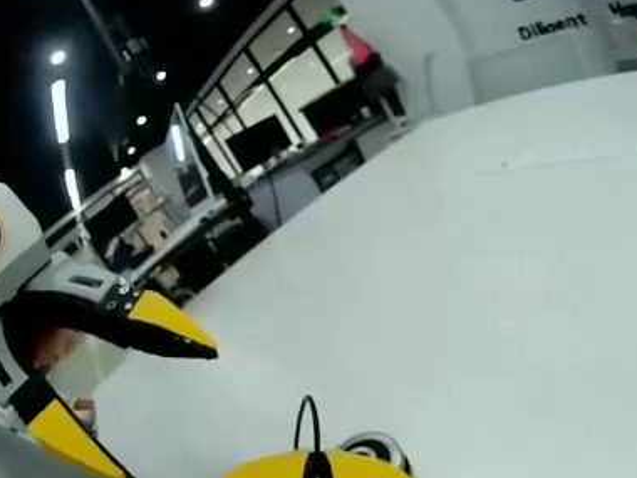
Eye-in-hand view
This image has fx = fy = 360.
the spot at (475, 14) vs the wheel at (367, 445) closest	The wheel at (367, 445).
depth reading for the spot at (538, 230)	26.6 centimetres.
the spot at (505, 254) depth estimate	26.5 centimetres.
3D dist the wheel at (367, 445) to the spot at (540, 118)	65.9 centimetres.
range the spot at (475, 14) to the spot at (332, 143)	129.0 centimetres.
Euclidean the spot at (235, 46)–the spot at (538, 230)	410.6 centimetres.
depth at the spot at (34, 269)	15.5 centimetres.
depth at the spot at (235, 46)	354.3 centimetres.
